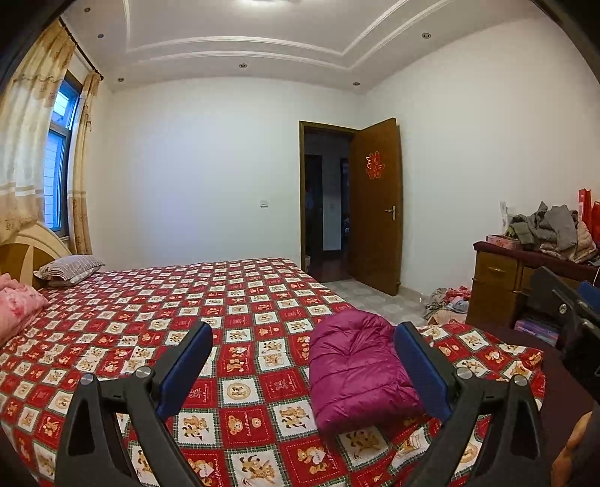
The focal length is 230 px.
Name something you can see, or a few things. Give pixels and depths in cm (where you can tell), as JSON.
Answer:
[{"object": "bed", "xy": [233, 300], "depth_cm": 92.7}, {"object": "pink quilt", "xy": [19, 311]}, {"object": "striped pillow", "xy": [69, 268]}, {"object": "magenta puffer jacket", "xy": [356, 375], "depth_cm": 36.2}]

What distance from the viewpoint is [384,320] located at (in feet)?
1.679

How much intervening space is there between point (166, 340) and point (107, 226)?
2189 millimetres

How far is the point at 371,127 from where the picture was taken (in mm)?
2442

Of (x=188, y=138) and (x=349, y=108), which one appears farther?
(x=349, y=108)

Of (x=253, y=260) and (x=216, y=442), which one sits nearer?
(x=216, y=442)

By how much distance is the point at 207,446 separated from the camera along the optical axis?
0.270 meters

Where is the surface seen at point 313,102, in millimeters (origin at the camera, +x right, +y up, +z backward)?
(153, 2006, -2498)

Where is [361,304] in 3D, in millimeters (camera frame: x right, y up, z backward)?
(624, -488, -2331)

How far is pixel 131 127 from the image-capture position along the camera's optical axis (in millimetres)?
1780

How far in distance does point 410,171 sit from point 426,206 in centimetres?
43.9

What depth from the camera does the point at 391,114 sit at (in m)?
2.190

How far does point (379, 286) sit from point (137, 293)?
249.2cm

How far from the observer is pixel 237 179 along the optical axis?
2.358m

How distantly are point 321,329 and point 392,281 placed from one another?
2178 mm

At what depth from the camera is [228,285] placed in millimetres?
1128

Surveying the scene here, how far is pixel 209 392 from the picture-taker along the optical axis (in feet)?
1.321

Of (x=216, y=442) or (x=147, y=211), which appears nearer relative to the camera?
(x=216, y=442)
